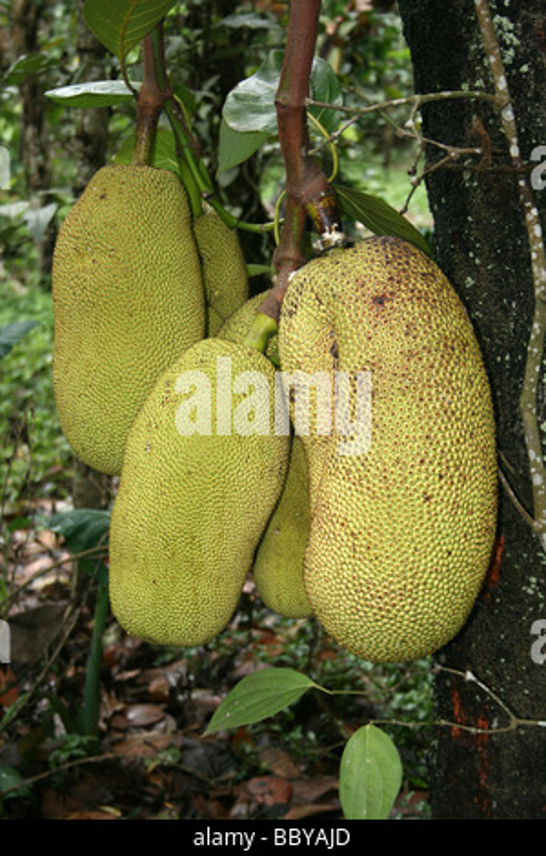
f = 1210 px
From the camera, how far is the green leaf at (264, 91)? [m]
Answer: 1.30
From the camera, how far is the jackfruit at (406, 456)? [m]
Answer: 1.07
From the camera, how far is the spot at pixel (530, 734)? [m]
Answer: 1.21
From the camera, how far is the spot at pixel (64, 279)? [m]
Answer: 1.33
